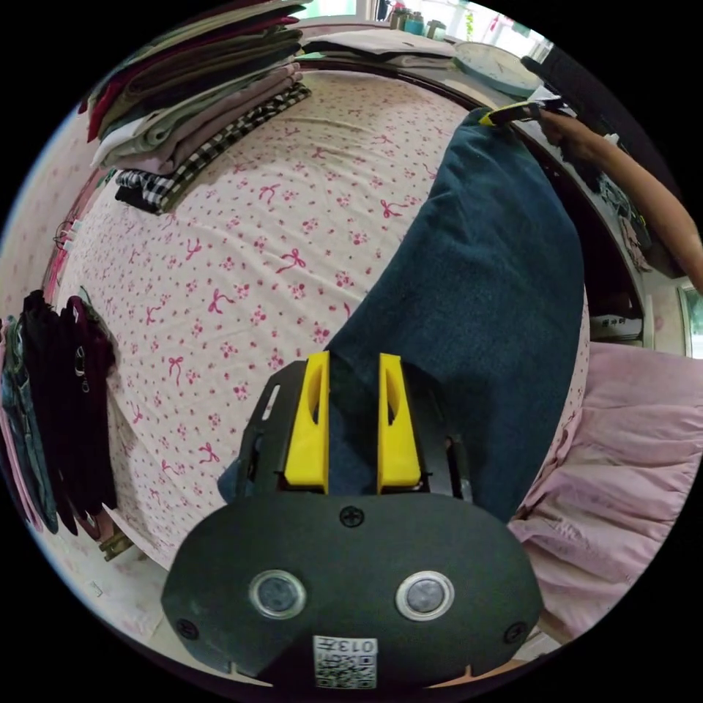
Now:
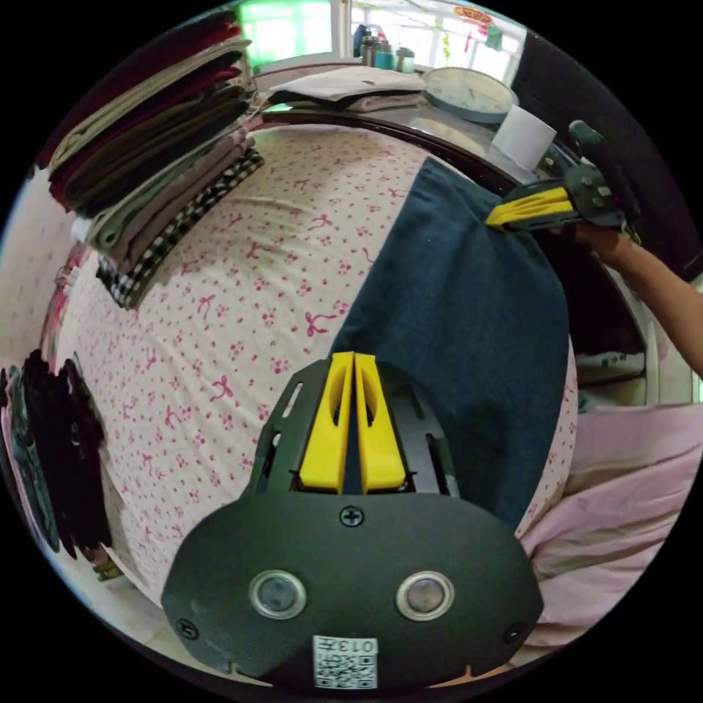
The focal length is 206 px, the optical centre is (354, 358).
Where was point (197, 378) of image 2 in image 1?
[260, 253]
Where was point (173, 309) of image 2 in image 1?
[226, 200]
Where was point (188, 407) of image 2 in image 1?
[245, 284]
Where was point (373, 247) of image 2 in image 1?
[431, 164]
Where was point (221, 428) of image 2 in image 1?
[289, 299]
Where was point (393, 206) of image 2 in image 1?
[441, 140]
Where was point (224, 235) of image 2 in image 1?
[282, 142]
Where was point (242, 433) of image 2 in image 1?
[316, 301]
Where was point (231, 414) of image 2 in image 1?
[302, 282]
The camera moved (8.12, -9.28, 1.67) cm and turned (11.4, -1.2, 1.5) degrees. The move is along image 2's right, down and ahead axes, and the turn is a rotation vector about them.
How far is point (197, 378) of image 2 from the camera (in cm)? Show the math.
Match in image 1: (260, 253)
Lens distortion: too large to triangulate
Depth by eye ~ 19.7 cm
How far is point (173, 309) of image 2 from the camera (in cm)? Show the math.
Match in image 1: (226, 200)
Lens distortion: too large to triangulate
Depth by eye ~ 21.4 cm
